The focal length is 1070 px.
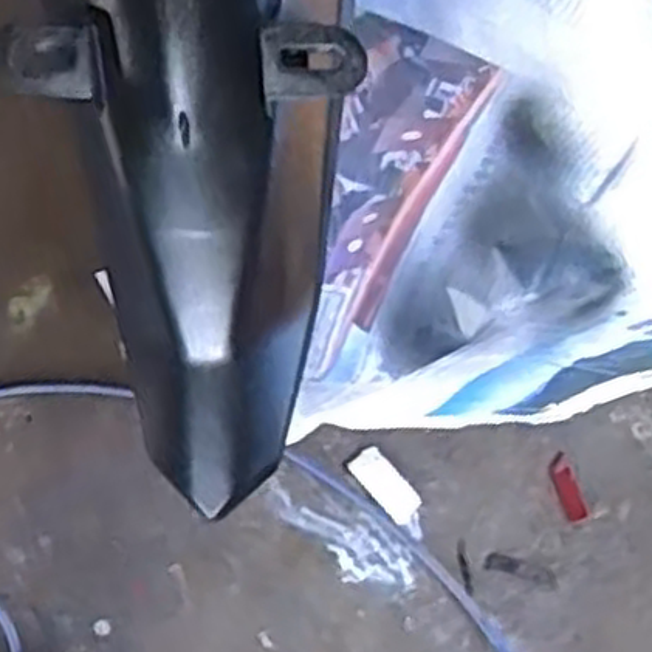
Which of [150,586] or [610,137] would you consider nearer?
[610,137]

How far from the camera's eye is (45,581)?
105.9 centimetres

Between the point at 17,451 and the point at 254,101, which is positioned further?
the point at 17,451

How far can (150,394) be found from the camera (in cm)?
56.9

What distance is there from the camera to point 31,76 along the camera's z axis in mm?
483

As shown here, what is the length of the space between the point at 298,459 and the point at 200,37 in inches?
26.19

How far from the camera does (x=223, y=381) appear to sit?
1.754 ft

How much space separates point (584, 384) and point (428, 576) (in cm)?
24.9

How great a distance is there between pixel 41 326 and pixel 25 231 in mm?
111

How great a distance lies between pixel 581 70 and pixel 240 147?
0.245 metres

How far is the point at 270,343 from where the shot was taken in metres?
0.526

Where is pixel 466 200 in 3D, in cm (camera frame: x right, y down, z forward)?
(8.9, -7.9, 67.5)

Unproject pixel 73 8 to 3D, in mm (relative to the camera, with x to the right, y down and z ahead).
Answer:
(-110, -139, 469)

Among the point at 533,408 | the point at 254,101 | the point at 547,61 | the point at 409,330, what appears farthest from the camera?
the point at 533,408

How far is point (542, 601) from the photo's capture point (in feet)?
3.388

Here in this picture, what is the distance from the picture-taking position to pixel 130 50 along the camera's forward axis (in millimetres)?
475

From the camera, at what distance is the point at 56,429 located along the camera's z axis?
43.17 inches

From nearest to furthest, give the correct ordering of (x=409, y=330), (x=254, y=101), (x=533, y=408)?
(x=254, y=101) < (x=409, y=330) < (x=533, y=408)

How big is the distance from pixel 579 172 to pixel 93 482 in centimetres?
62.0

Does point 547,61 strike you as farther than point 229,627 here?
No

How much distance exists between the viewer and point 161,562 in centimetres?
105.8

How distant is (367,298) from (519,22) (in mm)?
195

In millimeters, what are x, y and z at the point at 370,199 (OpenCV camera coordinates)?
(28, -78, 657)
